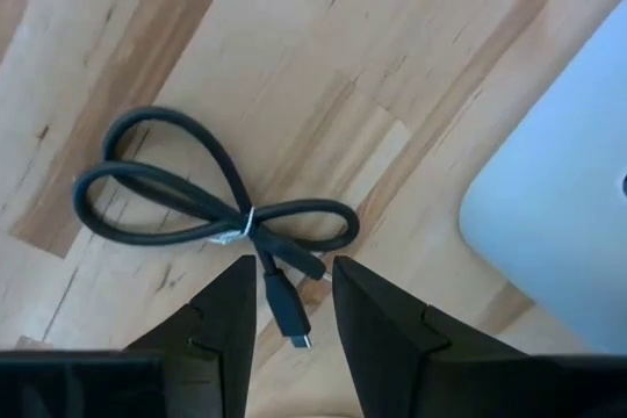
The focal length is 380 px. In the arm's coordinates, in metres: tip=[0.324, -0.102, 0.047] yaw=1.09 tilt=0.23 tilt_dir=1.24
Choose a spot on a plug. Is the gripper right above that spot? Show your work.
Plug: pixel (282, 295)
Spot straight below the gripper: (268, 238)
Offset right in the image: about 0.007 m
Offset up in the image: about -0.027 m
Image right, in the arm's axes = (cos(yaw), sin(yaw)) = (cos(1.09), sin(1.09)) = (0.462, 0.887)
Image up, in the arm's axes = (-sin(yaw), cos(yaw)) = (-0.887, 0.462)
Move = offset right * image right + offset up * image up = 0.007 * (0.462, 0.887) + (-0.027) * (-0.887, 0.462) = (0.027, -0.006) m
New position = tip + move = (0.324, -0.102) + (0.027, -0.006) = (0.351, -0.108) m
Length of the move = sqrt(0.027^2 + (-0.006)^2) = 0.028 m
Lined up (within 0.02 m)? 0.028 >= 0.02, so no
